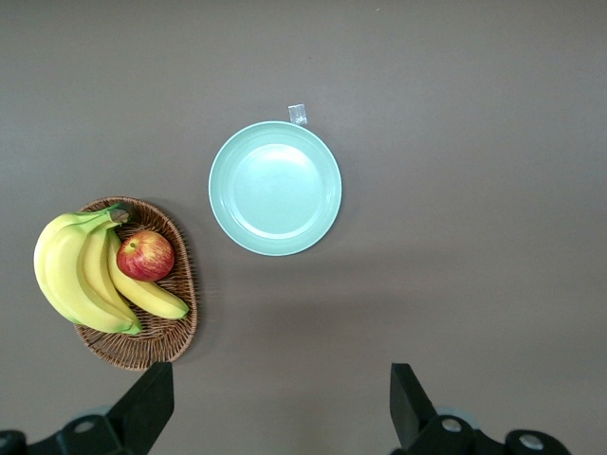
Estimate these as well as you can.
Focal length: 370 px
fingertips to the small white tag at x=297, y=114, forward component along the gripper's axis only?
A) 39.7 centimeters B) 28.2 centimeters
A
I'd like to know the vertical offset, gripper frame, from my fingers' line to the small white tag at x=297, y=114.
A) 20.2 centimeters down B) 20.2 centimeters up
B
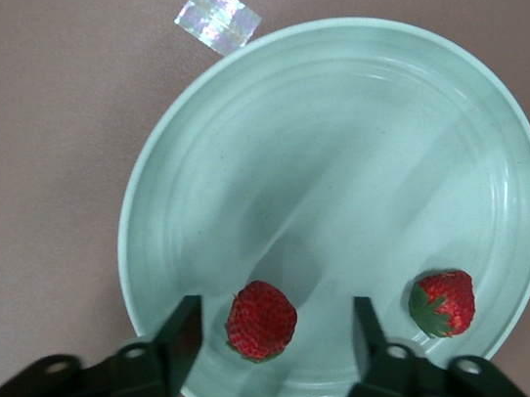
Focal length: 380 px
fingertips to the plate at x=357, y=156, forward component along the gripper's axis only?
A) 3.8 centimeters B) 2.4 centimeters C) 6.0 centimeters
B
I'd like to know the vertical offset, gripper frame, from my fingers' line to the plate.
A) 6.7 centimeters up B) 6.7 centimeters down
A
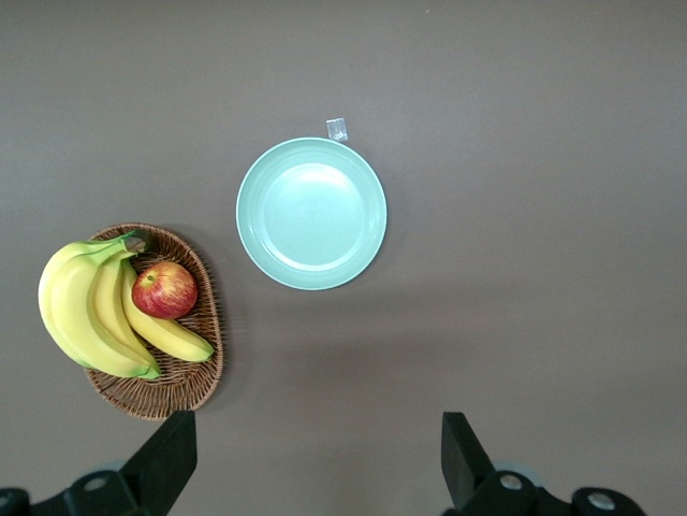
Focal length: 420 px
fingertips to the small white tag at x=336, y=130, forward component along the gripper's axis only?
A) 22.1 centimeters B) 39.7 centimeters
B
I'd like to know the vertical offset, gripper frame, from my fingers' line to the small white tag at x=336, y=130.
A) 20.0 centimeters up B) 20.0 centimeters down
A
